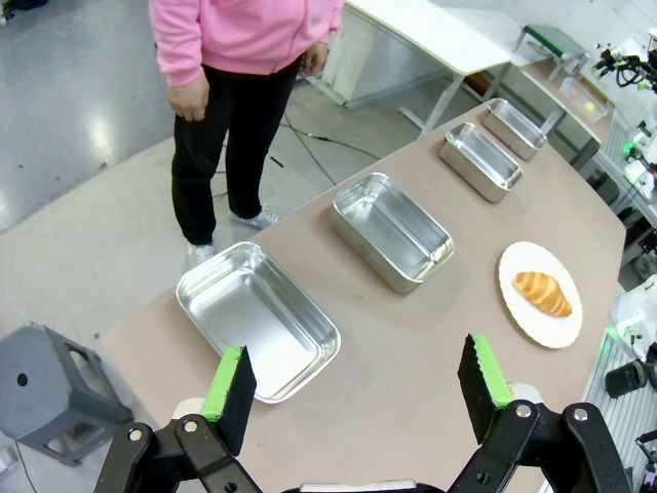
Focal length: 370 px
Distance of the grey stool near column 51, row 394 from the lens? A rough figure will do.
Estimated at 66 cm.

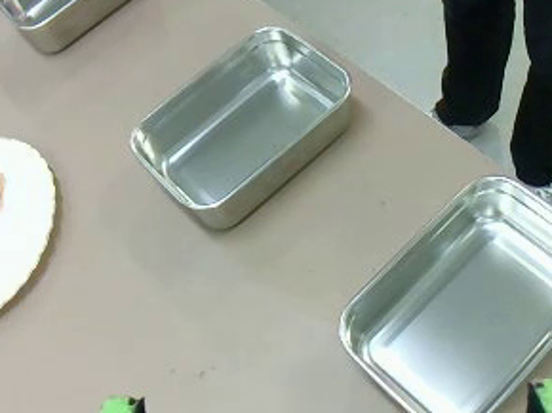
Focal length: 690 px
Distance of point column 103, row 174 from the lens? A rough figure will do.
Estimated at 67 cm.

